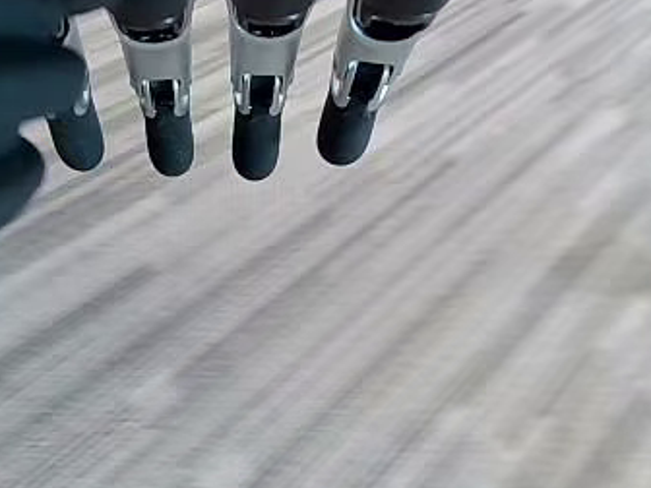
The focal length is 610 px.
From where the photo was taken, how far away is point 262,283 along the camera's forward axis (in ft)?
2.140

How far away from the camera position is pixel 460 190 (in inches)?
32.70

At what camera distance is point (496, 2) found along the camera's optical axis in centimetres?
114.2

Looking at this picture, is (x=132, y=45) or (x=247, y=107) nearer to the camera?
(x=132, y=45)

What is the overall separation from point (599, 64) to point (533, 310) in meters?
0.528

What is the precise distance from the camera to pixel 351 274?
0.696 meters

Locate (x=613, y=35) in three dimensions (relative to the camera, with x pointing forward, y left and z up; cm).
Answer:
(114.9, -45.9, 33.4)

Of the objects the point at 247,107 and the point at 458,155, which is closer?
the point at 247,107

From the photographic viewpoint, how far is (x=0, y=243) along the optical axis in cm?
58.4

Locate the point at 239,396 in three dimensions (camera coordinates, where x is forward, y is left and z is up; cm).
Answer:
(56.4, 8.0, -14.5)

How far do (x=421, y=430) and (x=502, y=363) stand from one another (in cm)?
13.1

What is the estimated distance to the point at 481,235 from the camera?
788 mm

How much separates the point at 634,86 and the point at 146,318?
85.7 centimetres

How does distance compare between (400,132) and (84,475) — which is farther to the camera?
(400,132)

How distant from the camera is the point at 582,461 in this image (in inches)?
25.04

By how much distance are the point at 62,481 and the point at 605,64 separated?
39.81 inches

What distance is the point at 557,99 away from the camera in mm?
1002

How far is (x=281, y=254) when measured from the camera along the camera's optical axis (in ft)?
2.243

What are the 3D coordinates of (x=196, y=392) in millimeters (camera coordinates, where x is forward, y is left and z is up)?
(551, 119, -139)

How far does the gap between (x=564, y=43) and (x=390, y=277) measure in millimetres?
608

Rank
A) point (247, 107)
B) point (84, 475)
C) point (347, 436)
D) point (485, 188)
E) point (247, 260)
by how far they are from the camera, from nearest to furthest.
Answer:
point (247, 107)
point (84, 475)
point (347, 436)
point (247, 260)
point (485, 188)

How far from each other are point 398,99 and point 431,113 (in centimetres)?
4.9

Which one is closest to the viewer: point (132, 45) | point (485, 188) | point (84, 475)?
point (132, 45)
